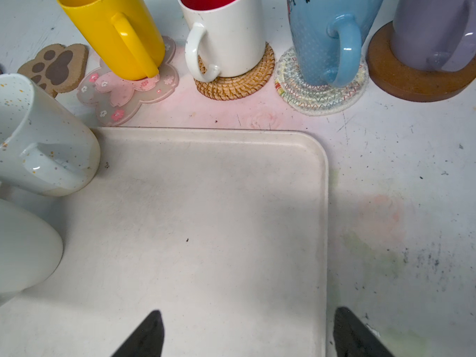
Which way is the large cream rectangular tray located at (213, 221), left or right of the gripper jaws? Left
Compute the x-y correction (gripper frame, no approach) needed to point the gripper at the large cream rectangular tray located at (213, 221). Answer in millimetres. Left: 32 millimetres, then down: 50 millimetres
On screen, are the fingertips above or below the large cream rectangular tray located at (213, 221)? Below
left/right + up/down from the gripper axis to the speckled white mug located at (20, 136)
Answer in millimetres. Left: 189 millimetres, then up: 32 millimetres
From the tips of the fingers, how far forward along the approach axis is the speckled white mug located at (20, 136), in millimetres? 130 millimetres
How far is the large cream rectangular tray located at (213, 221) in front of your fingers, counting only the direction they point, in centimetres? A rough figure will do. 13 centimetres
